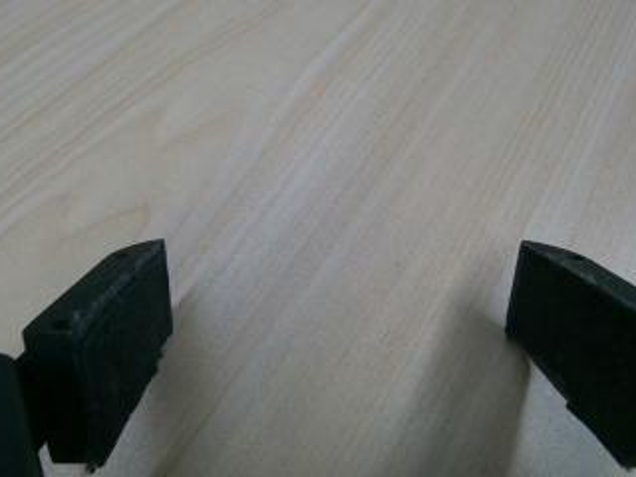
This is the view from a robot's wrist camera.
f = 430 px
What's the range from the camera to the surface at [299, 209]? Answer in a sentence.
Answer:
From the lens, the surface at [299, 209] is about 0.120m away.
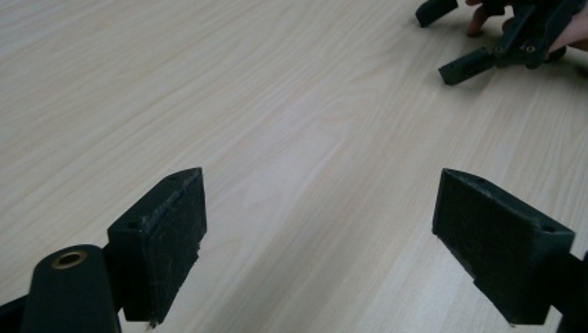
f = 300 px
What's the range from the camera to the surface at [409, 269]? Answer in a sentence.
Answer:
From the lens, the surface at [409, 269] is about 0.197m away.
